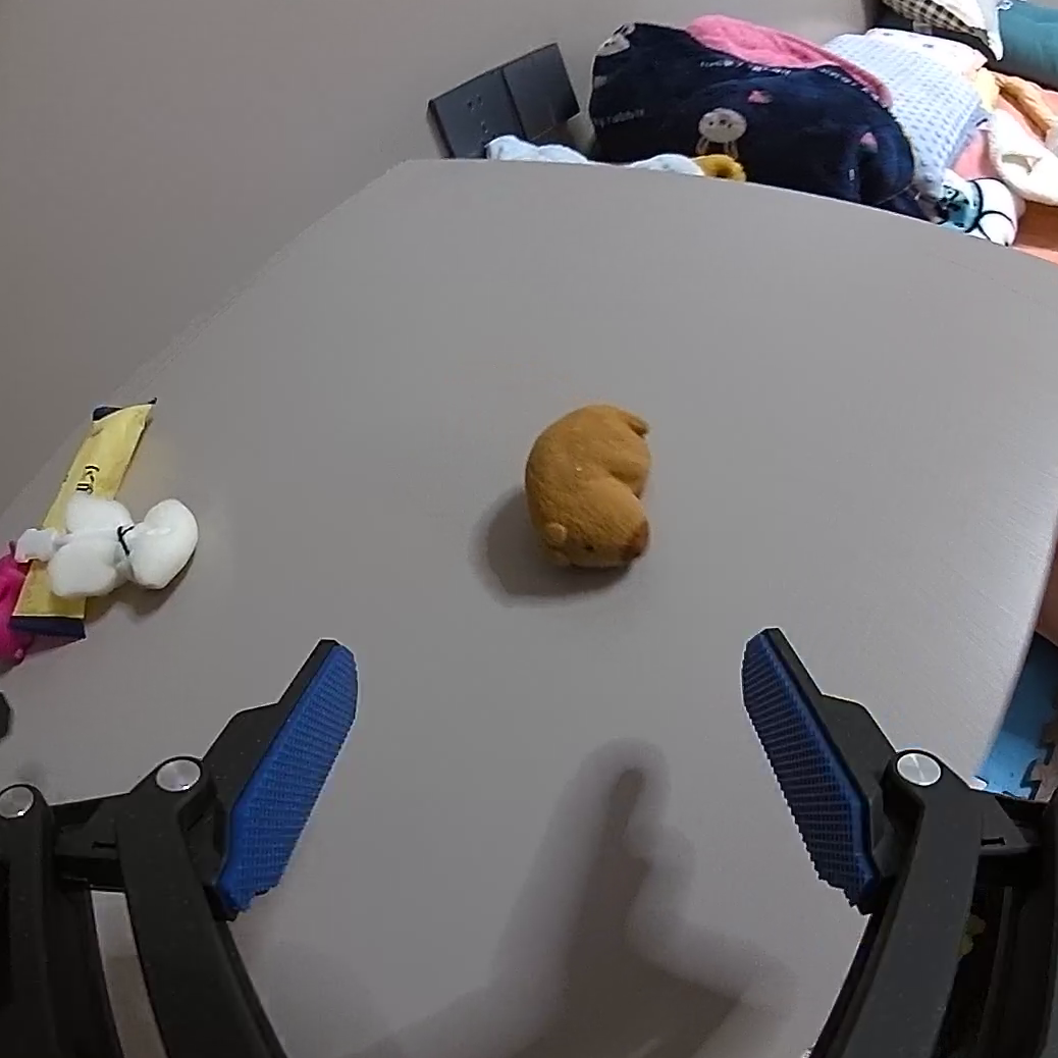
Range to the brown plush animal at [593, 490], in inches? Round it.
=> Its depth is about 7 inches.
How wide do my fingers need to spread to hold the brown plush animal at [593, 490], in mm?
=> 33 millimetres wide.
